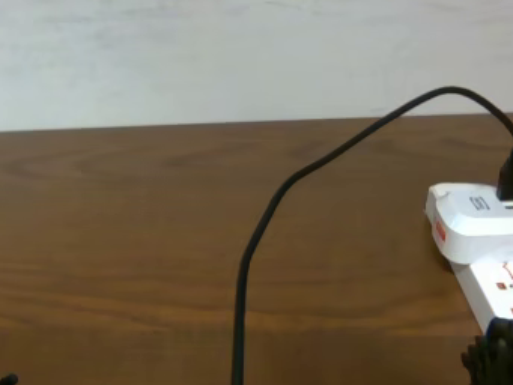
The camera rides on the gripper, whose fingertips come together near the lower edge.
Question: I need to line up with the white adapter. How far sideways in centimeters? A rough figure will do. Tell me briefly.
Answer: Probably 17 cm to the right.

Question: how far is the white adapter in front of gripper along the direction its pointing
Use centimeters. A rough figure will do. Tell me briefly.
Answer: 20 cm more.

